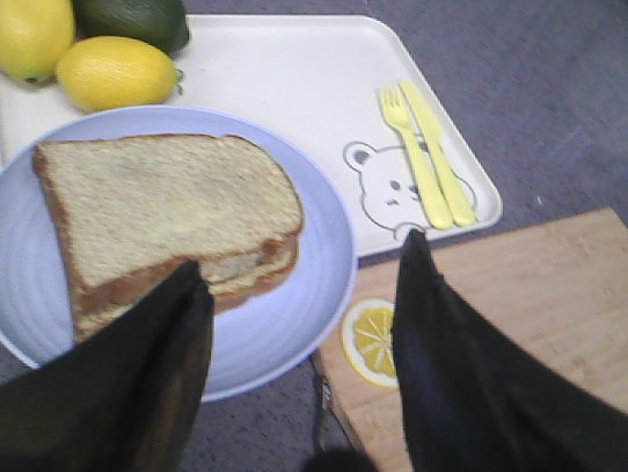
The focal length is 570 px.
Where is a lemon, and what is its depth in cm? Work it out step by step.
Location: (108, 71)
Edge pixels: (112, 37), (121, 105)
Size in pixels = √((121 − 112)² + (105 − 37)²) = 69 px
Real size ≈ 4.8 cm
Depth = focal length × real size ÷ size in pixels = 570 × 4.8 ÷ 69 = 39.7 cm
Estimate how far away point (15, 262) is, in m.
0.328
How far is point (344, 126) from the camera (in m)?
0.503
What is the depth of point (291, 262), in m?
0.350
